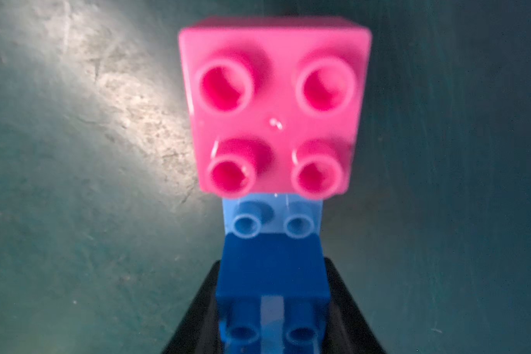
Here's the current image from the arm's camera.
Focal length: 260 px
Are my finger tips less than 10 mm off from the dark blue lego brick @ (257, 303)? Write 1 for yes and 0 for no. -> 0
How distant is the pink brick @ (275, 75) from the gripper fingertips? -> 0.075 m
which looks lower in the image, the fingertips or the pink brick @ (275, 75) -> the fingertips
